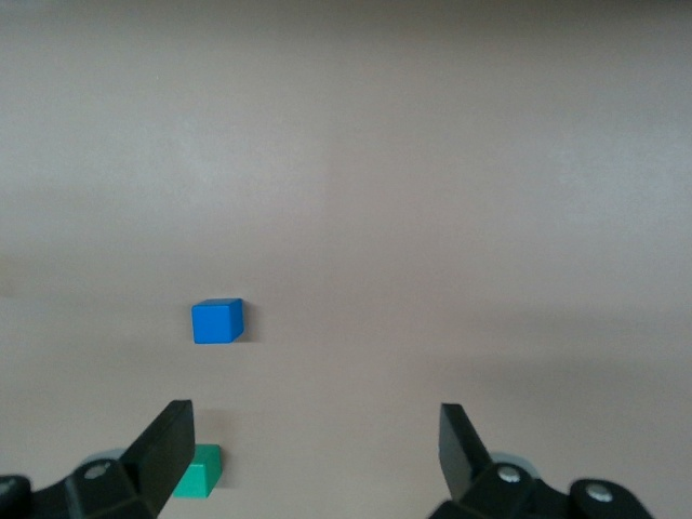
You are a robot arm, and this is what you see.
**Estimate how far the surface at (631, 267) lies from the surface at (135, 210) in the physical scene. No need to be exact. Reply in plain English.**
Estimated: 0.66m.

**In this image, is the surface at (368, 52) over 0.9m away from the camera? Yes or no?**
No

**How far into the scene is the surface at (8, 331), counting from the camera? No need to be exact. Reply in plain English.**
0.60m from the camera.

